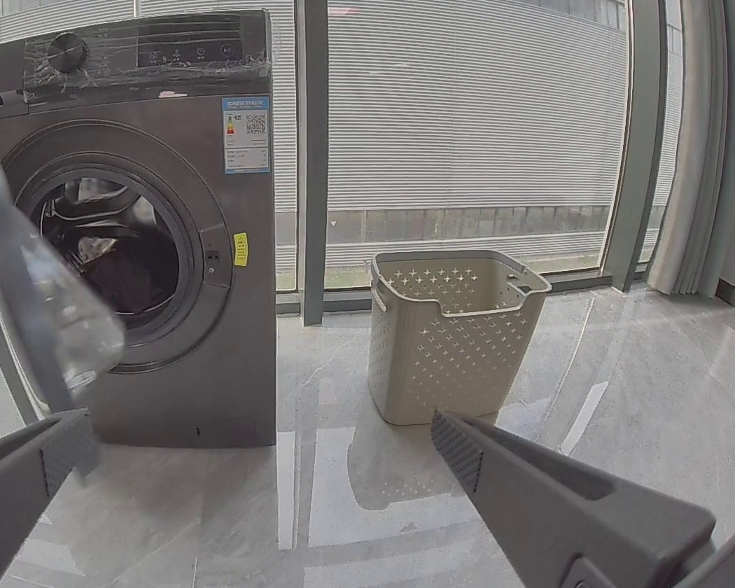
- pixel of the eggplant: No eggplant visible
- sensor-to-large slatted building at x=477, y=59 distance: 108.8 cm
